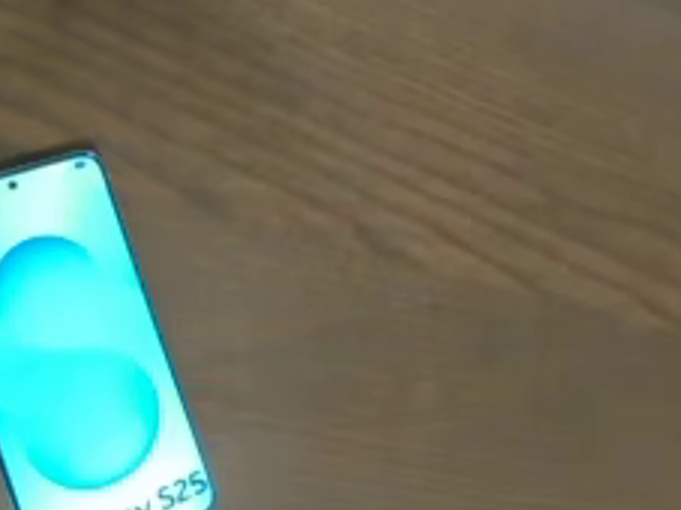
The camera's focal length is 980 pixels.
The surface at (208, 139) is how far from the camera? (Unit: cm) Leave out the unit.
41.1
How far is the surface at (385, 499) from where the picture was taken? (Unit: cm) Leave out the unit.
42.8
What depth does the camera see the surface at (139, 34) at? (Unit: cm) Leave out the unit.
40.2
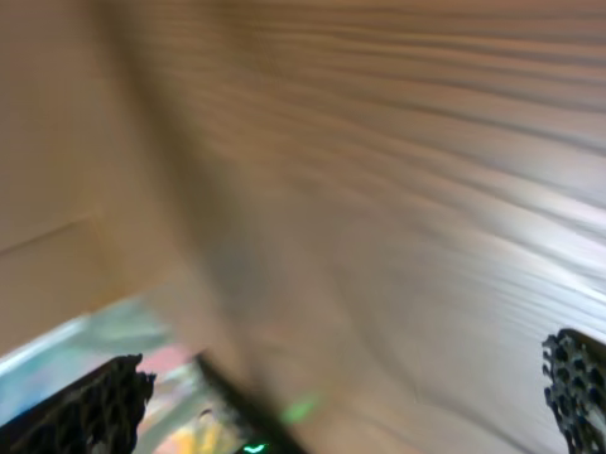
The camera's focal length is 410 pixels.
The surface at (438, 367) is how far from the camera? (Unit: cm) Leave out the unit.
23.9
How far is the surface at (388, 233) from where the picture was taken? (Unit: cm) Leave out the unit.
22.1
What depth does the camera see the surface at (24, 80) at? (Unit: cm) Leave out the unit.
71.9
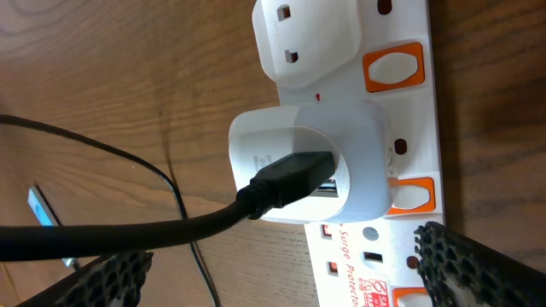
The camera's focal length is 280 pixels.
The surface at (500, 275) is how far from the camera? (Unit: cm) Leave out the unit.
6.1
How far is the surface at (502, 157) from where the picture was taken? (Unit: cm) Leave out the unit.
11.6
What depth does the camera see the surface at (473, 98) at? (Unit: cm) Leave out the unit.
11.4
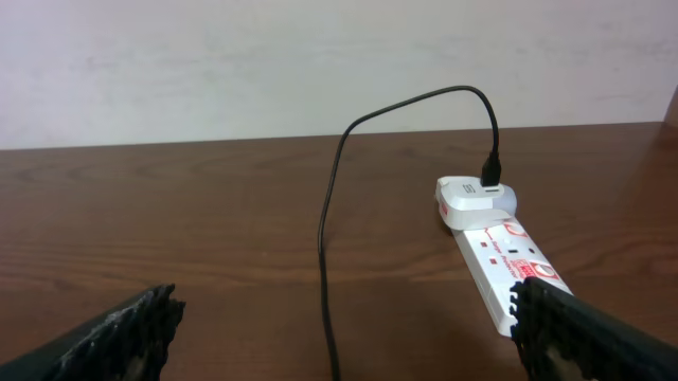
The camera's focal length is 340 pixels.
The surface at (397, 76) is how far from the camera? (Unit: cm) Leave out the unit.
56.9
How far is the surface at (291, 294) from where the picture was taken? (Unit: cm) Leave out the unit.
31.3
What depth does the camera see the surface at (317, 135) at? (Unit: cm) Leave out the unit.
62.5
